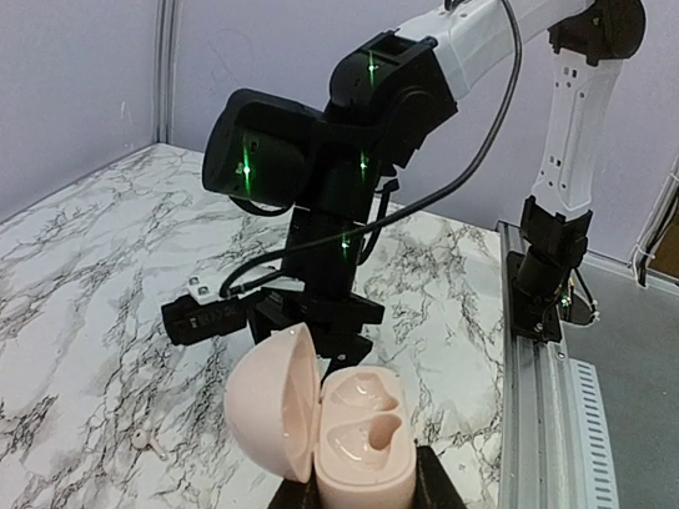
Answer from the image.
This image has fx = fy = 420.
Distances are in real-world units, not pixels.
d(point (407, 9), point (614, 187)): 472 mm.
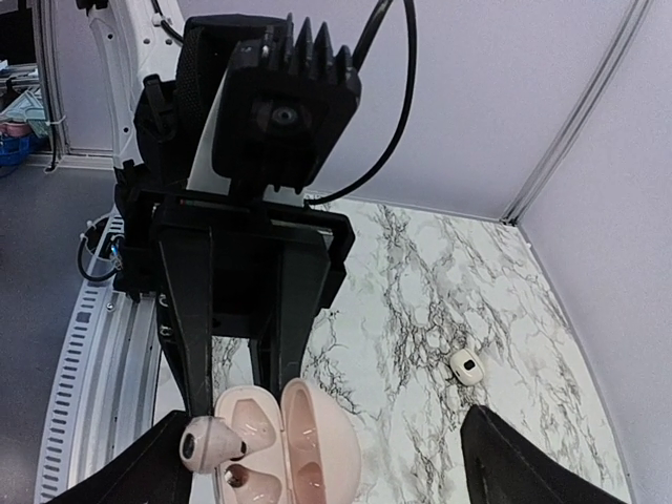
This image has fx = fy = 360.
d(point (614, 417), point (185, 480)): 720 mm.
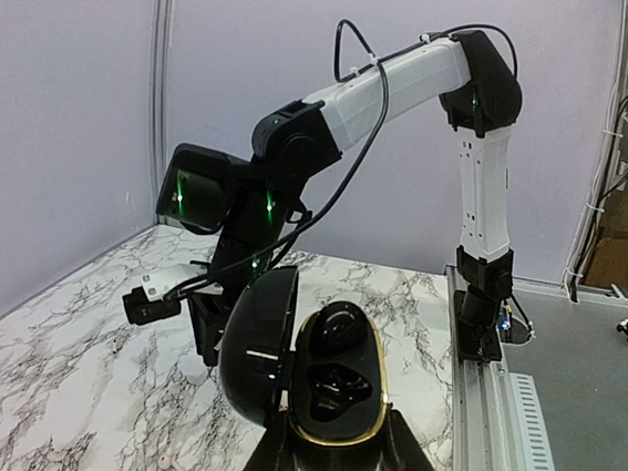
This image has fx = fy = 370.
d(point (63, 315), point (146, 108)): 534 mm.
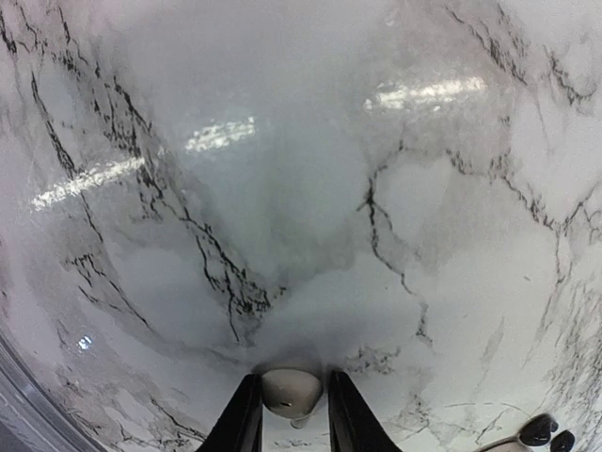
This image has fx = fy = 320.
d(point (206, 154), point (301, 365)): 65 mm.
